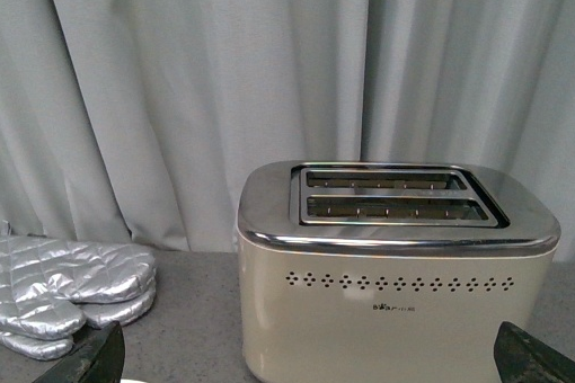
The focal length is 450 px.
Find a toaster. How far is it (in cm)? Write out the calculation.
Position in the image: (399, 352)
Endpoints: (239, 278), (541, 285)
Apparent size = √((541 − 239)² + (285 − 278)²) = 302 px
True size ≈ 22.9 cm
Depth = focal length × true size / apparent size = 450 × 22.9 / 302 = 34.1 cm
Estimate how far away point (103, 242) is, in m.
0.573
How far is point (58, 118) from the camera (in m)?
0.535
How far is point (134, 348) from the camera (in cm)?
47.4
